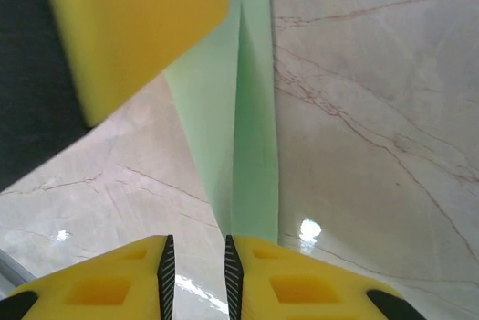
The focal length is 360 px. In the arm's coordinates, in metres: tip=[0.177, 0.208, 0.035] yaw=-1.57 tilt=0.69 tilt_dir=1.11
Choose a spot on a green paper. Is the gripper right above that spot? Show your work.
Green paper: pixel (239, 125)
Spot straight below the gripper: (247, 217)
Gap right in the image ≈ -0.003 m
Gap up in the image ≈ 0.029 m
Image right, in the arm's axes = (cos(yaw), sin(yaw)) = (cos(-1.57), sin(-1.57)) = (0.001, -1.000)
Image up, in the arm's axes = (-sin(yaw), cos(yaw)) = (1.000, 0.001)
Move = gap right × image right + gap up × image up = -0.003 × (0.001, -1.000) + 0.029 × (1.000, 0.001) = (0.029, 0.003) m
New position = tip + move = (0.177, 0.208) + (0.029, 0.003) = (0.206, 0.211) m
Distance to move = √(0.029² + 0.003²) = 0.029 m
Lined up (within 0.02 m)? 0.029 ≥ 0.02, so no
